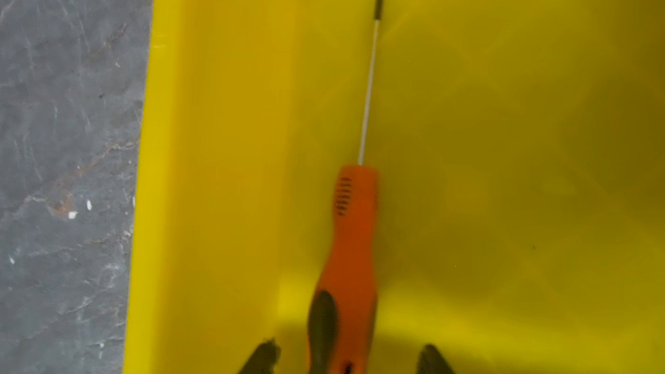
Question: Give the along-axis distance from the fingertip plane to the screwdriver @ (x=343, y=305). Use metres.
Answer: 0.013 m

